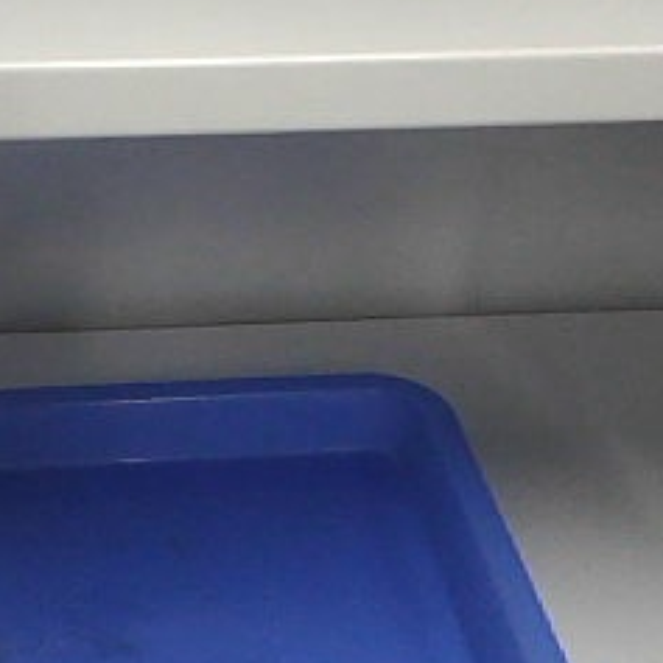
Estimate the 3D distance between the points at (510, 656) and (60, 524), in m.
0.202
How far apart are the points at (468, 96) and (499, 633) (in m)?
0.269
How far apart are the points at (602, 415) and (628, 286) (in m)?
0.123
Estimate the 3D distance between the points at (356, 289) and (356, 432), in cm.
14.4
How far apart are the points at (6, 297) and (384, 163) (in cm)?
21.9
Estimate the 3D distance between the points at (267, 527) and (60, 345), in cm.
18.9
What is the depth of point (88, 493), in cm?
62.1
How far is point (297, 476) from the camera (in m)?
0.629
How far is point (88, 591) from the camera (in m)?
0.563
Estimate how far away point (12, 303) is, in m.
0.759
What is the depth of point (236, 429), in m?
0.640
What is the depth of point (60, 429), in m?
0.633
